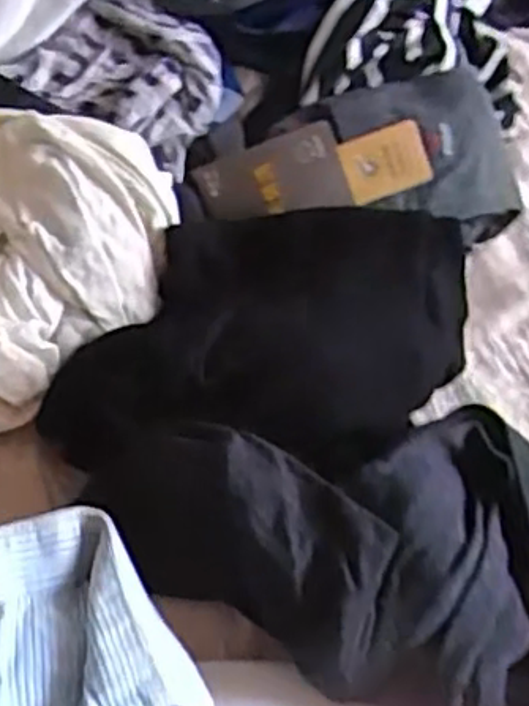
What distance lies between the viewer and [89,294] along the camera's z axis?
49.5 cm

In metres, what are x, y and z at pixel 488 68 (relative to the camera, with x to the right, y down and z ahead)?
(0.132, -0.169, 0.577)

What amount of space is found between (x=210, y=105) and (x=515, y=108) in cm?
19.8

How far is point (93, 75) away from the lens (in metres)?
0.536

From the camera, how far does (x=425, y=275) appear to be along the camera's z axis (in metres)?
0.498

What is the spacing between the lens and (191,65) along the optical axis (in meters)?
0.542

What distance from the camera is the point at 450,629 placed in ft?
1.393

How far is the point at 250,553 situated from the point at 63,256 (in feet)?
0.598

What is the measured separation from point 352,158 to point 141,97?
0.124 metres

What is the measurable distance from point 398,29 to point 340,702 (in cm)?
37.4

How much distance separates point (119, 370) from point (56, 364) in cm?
3.8

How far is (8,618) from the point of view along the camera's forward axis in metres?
0.369

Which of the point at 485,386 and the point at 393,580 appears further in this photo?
the point at 485,386

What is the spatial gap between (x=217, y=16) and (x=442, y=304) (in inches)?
8.79

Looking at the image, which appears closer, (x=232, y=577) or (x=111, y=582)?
(x=111, y=582)

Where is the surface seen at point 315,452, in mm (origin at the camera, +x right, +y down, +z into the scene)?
(24, 48, 466)

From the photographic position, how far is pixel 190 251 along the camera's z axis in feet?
1.663

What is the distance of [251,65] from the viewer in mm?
575

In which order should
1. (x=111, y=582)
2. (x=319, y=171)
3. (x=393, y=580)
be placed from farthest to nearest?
(x=319, y=171) → (x=393, y=580) → (x=111, y=582)

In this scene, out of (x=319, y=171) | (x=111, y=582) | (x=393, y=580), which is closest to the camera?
(x=111, y=582)

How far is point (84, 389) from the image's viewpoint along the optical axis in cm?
47.7

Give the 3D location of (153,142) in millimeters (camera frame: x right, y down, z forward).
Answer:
(-63, -119, 533)
